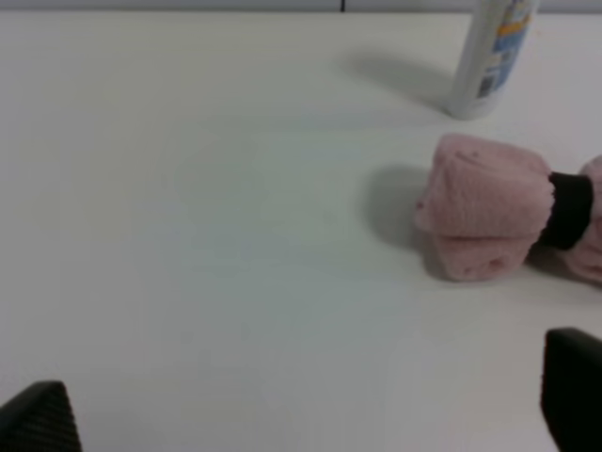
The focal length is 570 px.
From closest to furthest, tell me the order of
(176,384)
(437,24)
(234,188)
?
(176,384)
(234,188)
(437,24)

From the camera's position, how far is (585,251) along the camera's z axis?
0.36m

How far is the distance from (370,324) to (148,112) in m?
0.29

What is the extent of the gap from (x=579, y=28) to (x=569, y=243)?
0.39 metres

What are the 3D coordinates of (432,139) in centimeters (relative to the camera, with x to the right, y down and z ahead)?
(11.7, -7.3, 51.2)

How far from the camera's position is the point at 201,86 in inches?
21.98

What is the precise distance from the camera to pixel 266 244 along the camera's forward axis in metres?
0.43

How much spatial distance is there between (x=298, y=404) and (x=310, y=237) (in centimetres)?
13.3

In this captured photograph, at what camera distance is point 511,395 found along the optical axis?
34.0 cm

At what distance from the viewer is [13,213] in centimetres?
44.6

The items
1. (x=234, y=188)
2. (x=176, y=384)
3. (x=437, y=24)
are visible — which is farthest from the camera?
(x=437, y=24)

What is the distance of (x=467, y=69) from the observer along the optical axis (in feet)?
1.62

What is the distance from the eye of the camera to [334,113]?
53.3cm

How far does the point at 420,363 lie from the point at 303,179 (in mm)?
185

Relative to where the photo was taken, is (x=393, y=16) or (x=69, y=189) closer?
(x=69, y=189)

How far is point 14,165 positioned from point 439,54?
424mm

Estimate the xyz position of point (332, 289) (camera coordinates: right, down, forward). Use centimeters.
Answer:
(2.2, 4.7, 39.9)

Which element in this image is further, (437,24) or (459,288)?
(437,24)

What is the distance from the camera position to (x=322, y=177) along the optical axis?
0.48m

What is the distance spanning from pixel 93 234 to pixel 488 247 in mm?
283

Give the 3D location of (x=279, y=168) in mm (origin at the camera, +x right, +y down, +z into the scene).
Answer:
(-18, -45, 483)

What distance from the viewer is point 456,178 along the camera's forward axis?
0.34 meters

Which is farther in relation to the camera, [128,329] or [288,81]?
[288,81]
